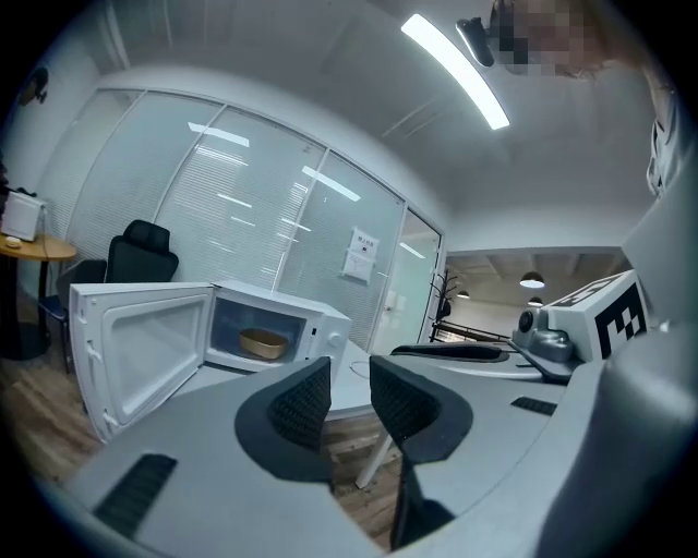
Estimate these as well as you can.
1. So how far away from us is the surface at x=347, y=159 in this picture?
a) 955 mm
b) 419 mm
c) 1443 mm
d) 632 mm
c
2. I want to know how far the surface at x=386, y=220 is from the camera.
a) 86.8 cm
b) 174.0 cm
b
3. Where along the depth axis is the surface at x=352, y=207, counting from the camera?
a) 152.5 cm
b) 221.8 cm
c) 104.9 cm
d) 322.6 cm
a
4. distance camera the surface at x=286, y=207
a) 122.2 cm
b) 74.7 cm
a
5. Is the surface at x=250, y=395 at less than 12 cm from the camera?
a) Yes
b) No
a
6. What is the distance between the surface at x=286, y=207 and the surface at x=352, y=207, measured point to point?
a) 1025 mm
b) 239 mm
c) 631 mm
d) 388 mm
c
